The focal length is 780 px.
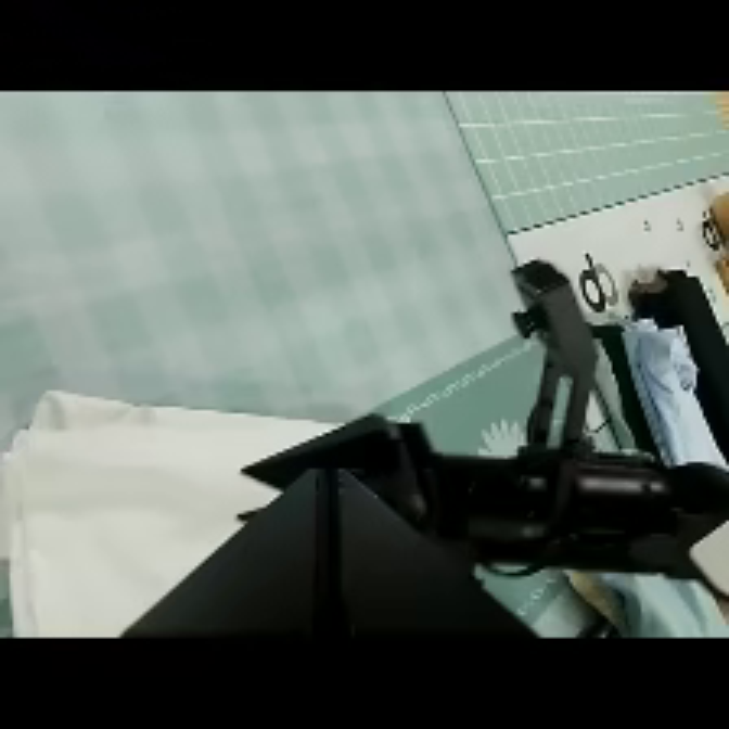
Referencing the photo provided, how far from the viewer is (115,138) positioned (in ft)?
1.915

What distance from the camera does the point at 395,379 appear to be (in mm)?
724

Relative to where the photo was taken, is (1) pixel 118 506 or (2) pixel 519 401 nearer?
(1) pixel 118 506

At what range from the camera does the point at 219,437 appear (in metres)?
0.573

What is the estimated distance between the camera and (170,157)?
614 mm

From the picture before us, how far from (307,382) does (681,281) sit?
2.389 ft

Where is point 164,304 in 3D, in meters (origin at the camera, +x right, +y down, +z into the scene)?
(-0.128, -0.053, 0.570)

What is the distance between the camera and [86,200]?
54.9 cm

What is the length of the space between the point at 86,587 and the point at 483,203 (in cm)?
63.5

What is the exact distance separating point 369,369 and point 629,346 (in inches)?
17.31

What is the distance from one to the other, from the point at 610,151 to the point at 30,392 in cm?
100.9

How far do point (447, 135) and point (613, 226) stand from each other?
14.43 inches

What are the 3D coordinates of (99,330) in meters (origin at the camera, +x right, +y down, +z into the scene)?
(-0.162, -0.032, 0.528)

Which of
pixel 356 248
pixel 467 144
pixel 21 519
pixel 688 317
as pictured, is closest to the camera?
pixel 21 519

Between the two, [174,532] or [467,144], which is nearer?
[174,532]

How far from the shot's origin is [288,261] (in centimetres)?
66.9

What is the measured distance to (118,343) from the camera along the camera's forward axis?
0.536 meters

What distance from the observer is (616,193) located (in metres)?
1.179

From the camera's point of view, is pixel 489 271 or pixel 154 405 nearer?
pixel 154 405

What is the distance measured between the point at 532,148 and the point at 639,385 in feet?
1.116

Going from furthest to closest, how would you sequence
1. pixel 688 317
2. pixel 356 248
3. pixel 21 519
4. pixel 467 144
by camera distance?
1. pixel 688 317
2. pixel 467 144
3. pixel 356 248
4. pixel 21 519

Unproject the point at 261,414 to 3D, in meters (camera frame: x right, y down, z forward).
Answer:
(-0.060, 0.029, 0.604)

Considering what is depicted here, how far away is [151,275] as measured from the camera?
569 millimetres
